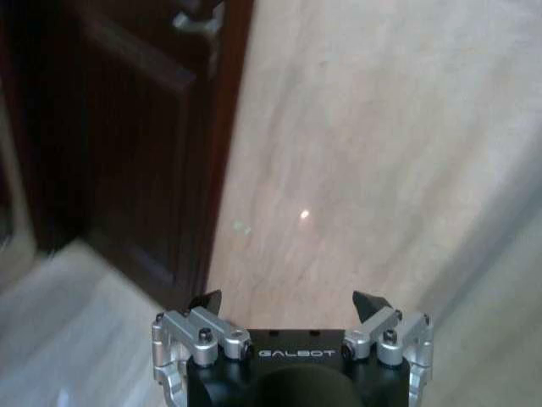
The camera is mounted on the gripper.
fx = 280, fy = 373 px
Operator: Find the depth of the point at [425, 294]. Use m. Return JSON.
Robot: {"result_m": 0.594}
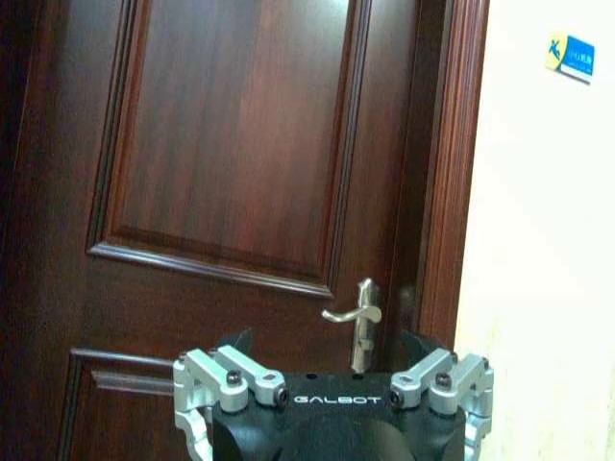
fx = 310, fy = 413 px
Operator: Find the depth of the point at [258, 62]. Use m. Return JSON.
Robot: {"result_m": 0.592}
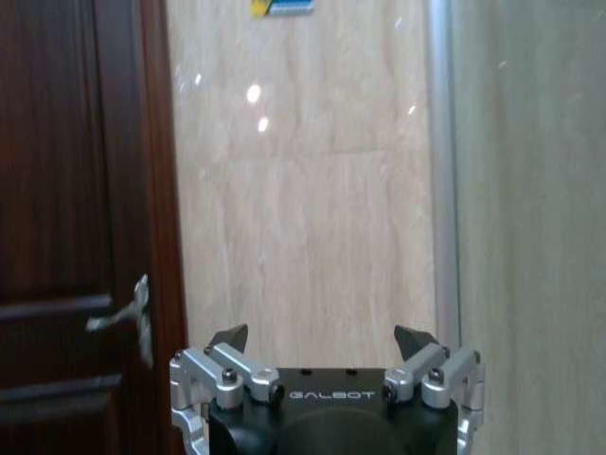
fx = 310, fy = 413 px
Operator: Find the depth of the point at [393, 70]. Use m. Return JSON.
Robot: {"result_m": 0.599}
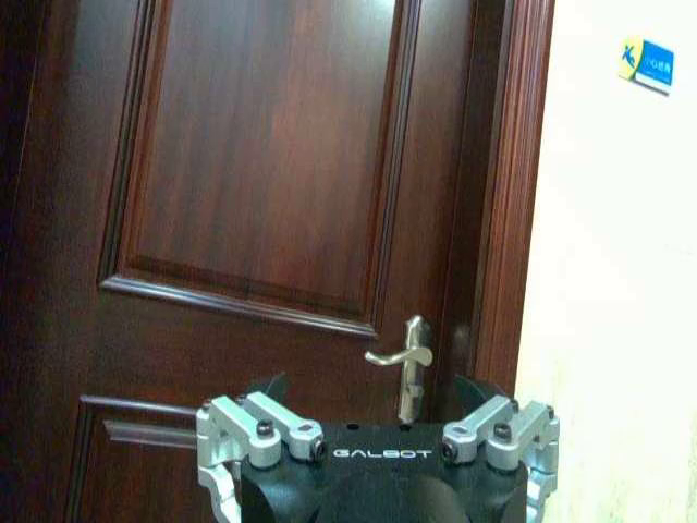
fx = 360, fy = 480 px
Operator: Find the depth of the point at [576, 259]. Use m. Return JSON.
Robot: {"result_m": 0.595}
